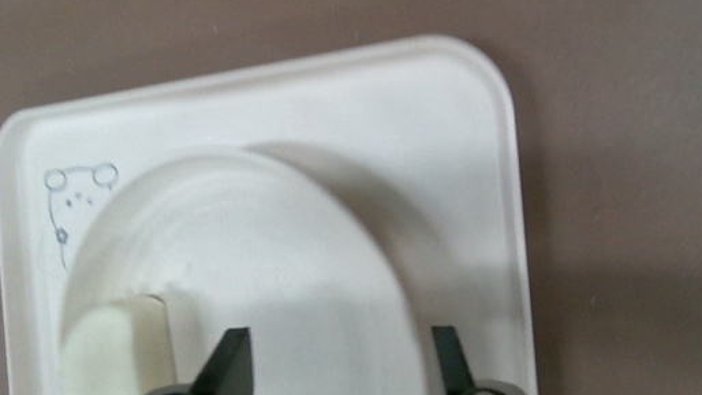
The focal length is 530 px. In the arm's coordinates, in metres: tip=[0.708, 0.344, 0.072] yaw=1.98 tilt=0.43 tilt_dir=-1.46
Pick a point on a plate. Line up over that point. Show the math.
Plate: pixel (276, 268)
Where the gripper would land: (414, 297)
Error right in the image ~ -0.069 m
Error up in the image ~ 0.008 m
Image right, in the arm's axes = (cos(yaw), sin(yaw)) = (cos(1.98), sin(1.98)) = (-0.398, 0.917)
Image up, in the arm's axes = (-sin(yaw), cos(yaw)) = (-0.917, -0.398)
Move = error right * image right + error up * image up = -0.069 * (-0.398, 0.917) + 0.008 * (-0.917, -0.398) = (0.020, -0.066) m
Target = tip + move = (0.708, 0.344) + (0.020, -0.066) = (0.728, 0.278) m
Length of the move = sqrt(0.020**2 + (-0.066)**2) = 0.069 m
Lined up before the move (within 0.02 m)? 0.069 >= 0.02, so no
